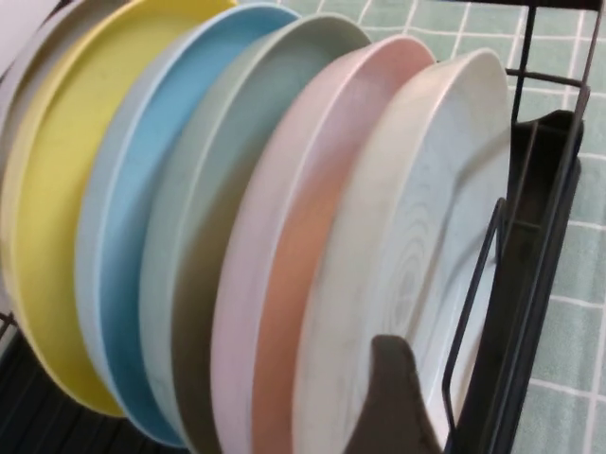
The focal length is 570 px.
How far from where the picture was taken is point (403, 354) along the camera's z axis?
0.10m

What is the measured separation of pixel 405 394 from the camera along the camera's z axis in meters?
0.09

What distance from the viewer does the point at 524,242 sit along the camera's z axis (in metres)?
0.34

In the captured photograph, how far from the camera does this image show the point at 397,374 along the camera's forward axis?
95mm

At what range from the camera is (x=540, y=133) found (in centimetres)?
38.0

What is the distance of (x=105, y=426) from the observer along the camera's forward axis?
34.5cm

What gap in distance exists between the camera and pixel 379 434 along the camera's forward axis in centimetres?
7.8

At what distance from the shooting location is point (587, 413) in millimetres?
300

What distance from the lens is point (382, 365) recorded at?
97 mm
